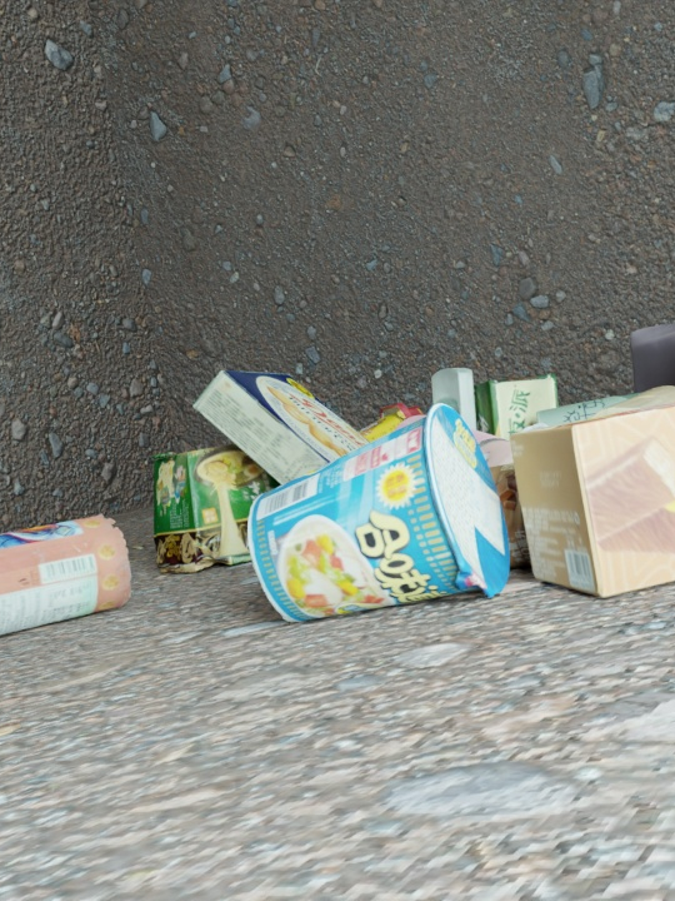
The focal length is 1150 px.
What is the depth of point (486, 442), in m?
0.92
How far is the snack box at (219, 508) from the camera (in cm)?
103.6
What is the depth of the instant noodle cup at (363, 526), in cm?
57.9
